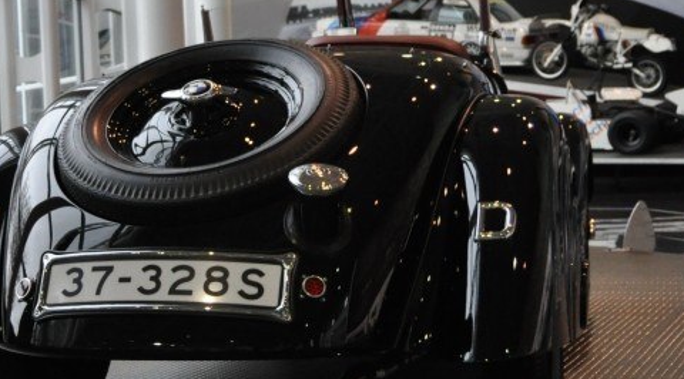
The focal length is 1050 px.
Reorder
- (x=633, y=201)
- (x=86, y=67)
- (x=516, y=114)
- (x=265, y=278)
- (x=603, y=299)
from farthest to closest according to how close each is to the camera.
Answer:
(x=633, y=201), (x=86, y=67), (x=603, y=299), (x=516, y=114), (x=265, y=278)

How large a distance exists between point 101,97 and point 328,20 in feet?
36.2

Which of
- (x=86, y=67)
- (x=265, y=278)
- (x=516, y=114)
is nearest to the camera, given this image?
(x=265, y=278)

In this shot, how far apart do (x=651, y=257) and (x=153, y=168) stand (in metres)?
3.91

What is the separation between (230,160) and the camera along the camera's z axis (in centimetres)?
192

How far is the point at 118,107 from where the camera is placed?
7.09ft

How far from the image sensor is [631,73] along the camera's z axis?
11643mm

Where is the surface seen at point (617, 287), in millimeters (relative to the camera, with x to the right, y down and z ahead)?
(1101, 389, 4276)

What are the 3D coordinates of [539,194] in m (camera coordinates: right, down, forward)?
(0.37, 0.01, 1.99)

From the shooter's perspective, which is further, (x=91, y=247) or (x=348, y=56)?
(x=348, y=56)

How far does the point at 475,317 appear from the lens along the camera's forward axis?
186cm

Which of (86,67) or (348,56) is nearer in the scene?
(348,56)

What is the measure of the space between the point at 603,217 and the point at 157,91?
7.73 metres

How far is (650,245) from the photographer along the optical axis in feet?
19.0

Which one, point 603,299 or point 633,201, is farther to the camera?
point 633,201

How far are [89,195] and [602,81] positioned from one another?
10.5 metres

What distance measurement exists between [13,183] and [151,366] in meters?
0.97

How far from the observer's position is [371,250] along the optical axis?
1847mm

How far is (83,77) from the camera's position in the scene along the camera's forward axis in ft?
27.0

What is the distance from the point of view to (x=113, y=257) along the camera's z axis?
185cm

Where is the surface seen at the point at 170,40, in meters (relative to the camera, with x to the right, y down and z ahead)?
(-1.31, -1.14, 7.95)

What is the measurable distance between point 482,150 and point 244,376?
43.1 inches

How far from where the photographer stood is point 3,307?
199 cm
